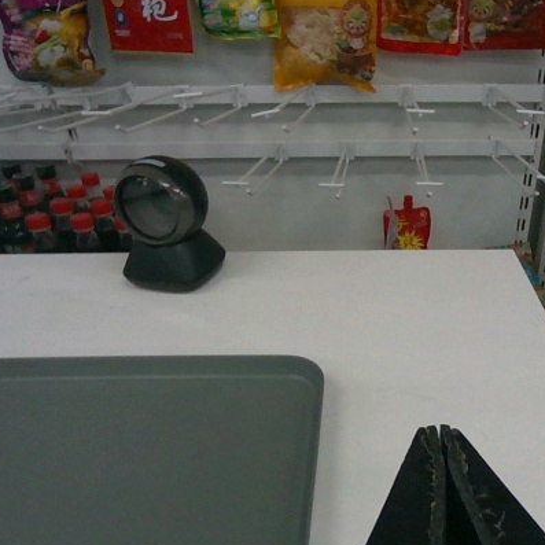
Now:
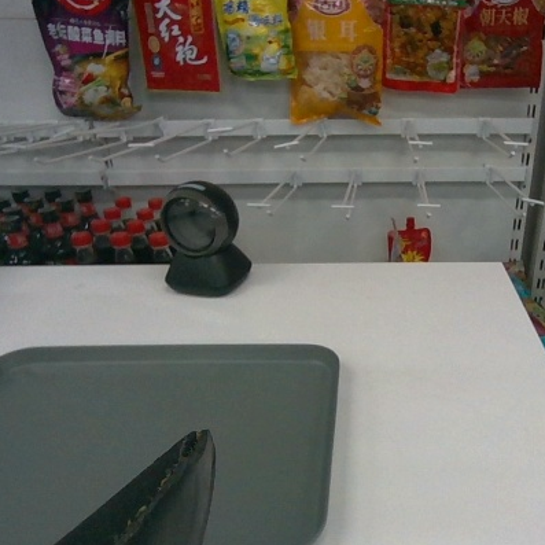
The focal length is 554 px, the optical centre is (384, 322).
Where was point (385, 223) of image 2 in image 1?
[380, 201]
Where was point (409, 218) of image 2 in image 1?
[407, 197]
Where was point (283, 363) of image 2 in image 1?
[257, 377]
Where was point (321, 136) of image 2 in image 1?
[309, 104]
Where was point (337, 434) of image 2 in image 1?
[319, 473]
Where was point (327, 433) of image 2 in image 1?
[307, 473]
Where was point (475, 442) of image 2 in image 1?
hidden
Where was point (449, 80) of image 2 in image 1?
[452, 40]
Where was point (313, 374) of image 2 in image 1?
[292, 392]
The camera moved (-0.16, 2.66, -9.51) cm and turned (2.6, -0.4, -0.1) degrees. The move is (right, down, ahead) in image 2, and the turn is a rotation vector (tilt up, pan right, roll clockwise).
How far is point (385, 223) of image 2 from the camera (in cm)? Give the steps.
In image 1: (380, 201)
Lens distortion: small
Without the rotation = (380, 201) rotated by (-2.6, 0.4, 0.1) degrees = (384, 227)
Shift in y = 227 - 223 = 4 px, too small to triangulate
Estimated depth: about 120.7 cm
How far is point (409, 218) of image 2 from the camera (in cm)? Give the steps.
In image 1: (407, 197)
Lens distortion: small
Without the rotation = (407, 197) rotated by (-2.6, 0.4, 0.1) degrees = (411, 223)
Shift in y = 223 - 218 = 5 px, too small to triangulate
Estimated depth: about 117.3 cm
